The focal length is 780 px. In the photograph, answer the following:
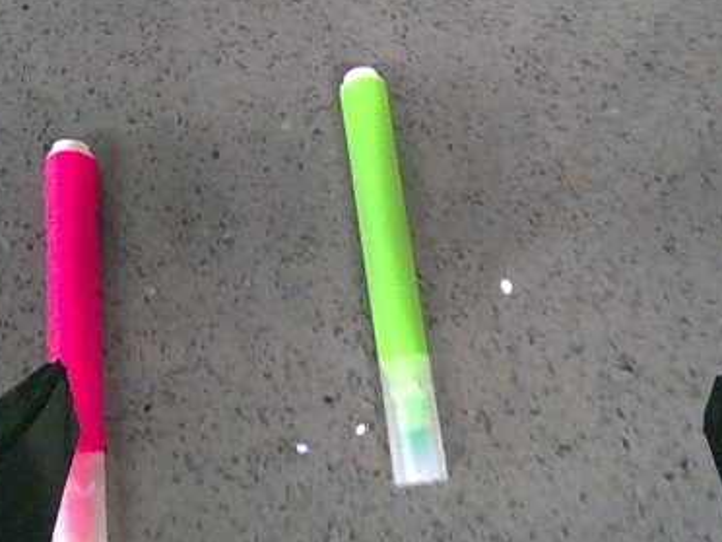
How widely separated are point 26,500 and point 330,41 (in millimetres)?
211

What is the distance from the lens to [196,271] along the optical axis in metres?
0.24

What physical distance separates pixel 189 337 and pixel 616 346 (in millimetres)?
131

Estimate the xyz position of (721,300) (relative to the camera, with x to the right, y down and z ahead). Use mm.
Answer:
(113, 9, 251)

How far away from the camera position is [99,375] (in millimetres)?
224

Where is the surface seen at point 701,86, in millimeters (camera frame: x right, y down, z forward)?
(119, -65, 272)

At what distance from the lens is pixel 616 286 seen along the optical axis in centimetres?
25.0

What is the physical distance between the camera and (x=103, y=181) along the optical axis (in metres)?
0.25

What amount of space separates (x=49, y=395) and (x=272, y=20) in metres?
0.20

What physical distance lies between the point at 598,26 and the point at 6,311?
22.3 centimetres

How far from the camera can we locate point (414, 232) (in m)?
0.25

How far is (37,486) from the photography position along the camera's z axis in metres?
0.09

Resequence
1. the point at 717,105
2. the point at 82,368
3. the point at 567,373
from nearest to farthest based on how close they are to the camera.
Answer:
1. the point at 82,368
2. the point at 567,373
3. the point at 717,105

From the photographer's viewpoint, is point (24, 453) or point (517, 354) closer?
point (24, 453)

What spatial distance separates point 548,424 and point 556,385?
0.01 metres

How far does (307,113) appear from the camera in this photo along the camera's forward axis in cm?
25.8

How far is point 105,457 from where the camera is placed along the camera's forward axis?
0.22 m

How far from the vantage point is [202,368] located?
0.764 feet

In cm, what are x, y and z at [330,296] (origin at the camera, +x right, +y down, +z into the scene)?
(-1.0, 0.8, 24.2)

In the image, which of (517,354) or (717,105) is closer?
(517,354)

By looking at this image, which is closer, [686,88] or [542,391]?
[542,391]

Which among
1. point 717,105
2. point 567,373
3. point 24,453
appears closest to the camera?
point 24,453

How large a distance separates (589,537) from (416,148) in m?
0.13
